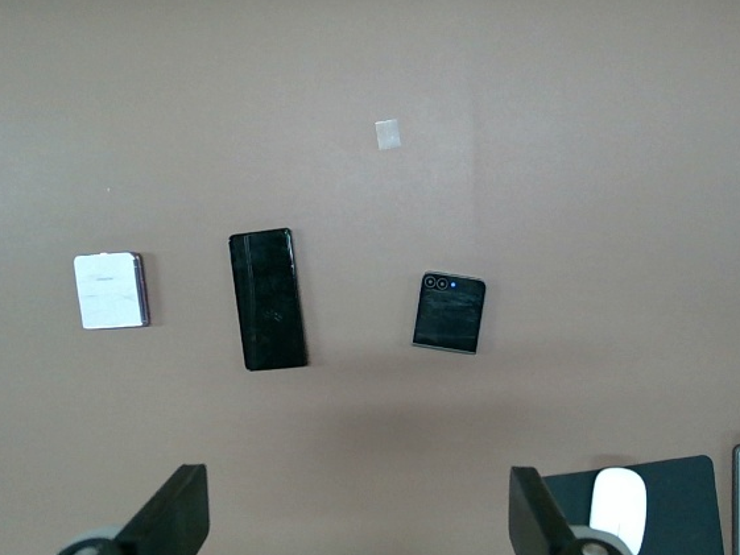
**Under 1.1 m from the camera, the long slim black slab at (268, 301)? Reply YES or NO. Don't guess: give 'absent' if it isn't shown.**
YES

